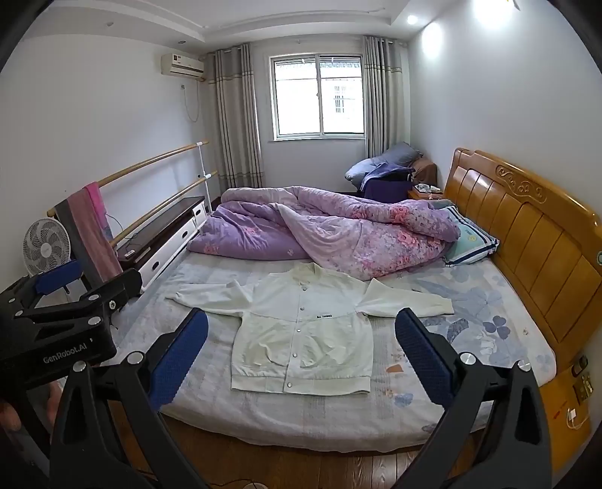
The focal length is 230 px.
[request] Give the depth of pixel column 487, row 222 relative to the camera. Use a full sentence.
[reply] From where the picture was taken, pixel column 487, row 222 is about 115.3 cm away.
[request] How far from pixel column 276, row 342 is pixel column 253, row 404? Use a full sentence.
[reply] From pixel column 253, row 404 to pixel column 276, row 342 it is 26.7 cm.
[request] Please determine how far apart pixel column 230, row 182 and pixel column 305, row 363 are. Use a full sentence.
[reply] The direct distance between pixel column 230, row 182 and pixel column 305, row 363 works out to 334.0 cm.
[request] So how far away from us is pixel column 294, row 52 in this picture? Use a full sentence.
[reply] Relative to the camera, pixel column 294, row 52 sits at a depth of 254.2 cm.
